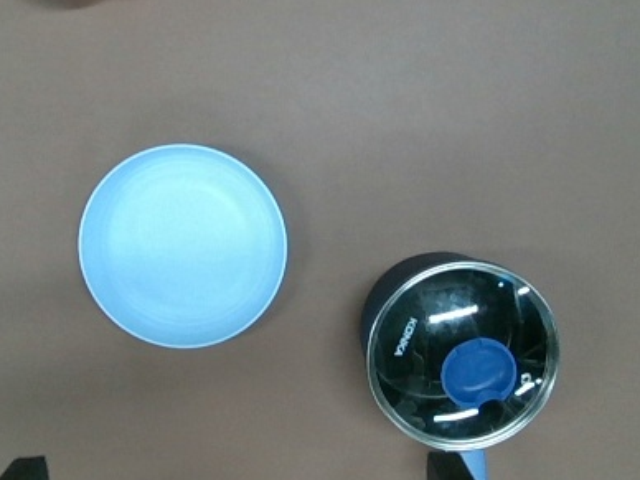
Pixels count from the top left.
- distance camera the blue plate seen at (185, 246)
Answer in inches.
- Approximately 24.6 in.
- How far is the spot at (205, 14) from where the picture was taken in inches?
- Around 23.7 in.
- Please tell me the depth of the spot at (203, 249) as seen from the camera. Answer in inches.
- The camera is 24.7 in from the spot at (203, 249).
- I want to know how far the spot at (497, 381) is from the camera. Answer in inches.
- It's about 21.7 in away.
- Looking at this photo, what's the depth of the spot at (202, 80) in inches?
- Around 24.0 in.
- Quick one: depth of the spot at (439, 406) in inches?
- Roughly 22.3 in from the viewpoint.
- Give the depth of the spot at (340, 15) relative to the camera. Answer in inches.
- It's about 24.0 in away.
